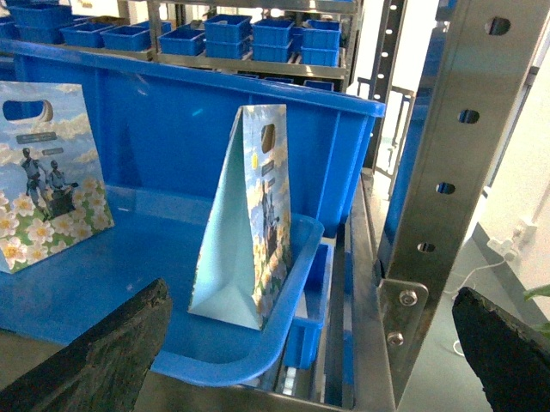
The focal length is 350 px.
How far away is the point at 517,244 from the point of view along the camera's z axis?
1487 millimetres

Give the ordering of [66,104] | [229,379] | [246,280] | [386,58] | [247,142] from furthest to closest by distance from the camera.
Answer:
[386,58] → [66,104] → [246,280] → [247,142] → [229,379]

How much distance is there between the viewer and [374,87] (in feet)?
2.71

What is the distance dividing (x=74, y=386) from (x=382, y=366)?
18.6 cm

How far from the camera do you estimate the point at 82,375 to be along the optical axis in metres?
0.06

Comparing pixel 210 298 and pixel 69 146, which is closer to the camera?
pixel 210 298

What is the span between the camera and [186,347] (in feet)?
0.77

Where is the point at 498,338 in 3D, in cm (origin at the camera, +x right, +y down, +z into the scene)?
(5.1, 2.9, 8.2)

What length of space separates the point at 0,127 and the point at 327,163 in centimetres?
30.4

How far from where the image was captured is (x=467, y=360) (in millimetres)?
93

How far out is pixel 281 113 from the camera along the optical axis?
11.81 inches

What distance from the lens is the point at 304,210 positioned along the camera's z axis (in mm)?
423

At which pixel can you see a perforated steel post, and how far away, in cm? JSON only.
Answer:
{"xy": [447, 172], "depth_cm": 23.3}

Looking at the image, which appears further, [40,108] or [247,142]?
[40,108]

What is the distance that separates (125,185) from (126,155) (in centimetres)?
4.0

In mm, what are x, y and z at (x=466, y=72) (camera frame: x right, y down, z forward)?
(108, -85, 204)

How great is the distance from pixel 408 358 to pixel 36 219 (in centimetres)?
36.1

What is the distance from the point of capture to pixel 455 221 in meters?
0.25
